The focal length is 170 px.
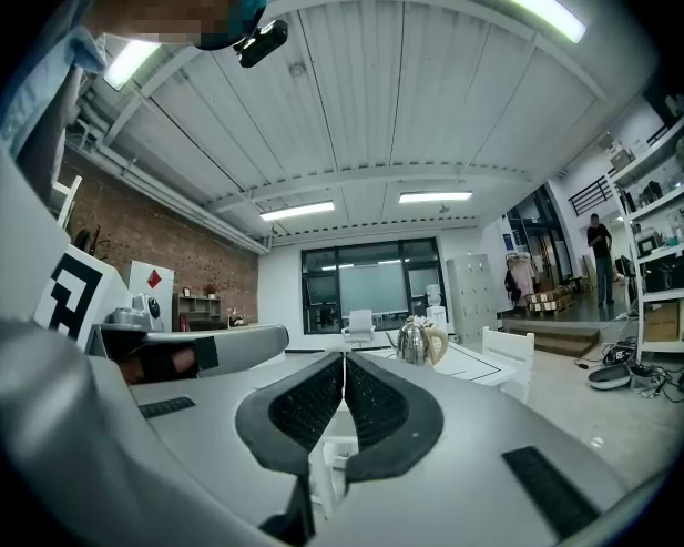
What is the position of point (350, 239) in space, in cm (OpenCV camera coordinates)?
(22.3, -87.0, 416.1)

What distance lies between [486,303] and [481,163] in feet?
9.012

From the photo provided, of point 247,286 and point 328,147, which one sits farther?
point 247,286

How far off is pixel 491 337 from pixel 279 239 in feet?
14.348

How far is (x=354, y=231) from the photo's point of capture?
3.931 meters

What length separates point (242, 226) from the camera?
337.4 cm

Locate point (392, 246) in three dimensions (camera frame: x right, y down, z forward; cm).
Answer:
(130.9, -68.4, 415.5)

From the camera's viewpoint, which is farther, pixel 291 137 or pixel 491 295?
pixel 491 295

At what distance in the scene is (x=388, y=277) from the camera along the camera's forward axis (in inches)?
158.09

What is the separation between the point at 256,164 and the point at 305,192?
2.904ft

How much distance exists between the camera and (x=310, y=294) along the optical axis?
13.840 feet

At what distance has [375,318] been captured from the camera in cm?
388.8

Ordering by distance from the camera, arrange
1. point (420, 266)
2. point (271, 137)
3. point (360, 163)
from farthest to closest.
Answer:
point (420, 266), point (360, 163), point (271, 137)

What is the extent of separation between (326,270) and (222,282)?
2.398m

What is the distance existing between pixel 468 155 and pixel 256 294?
198.73 inches

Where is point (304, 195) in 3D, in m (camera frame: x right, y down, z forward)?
(-0.638, -1.305, 2.629)

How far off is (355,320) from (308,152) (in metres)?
2.841

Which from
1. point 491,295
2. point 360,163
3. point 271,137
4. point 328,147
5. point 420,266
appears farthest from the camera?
point 420,266

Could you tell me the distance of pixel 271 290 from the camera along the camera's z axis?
4048mm

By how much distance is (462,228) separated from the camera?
366.1 cm

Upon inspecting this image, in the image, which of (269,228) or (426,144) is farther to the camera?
(269,228)

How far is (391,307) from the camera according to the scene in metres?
3.877

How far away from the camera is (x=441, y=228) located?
12.049 ft
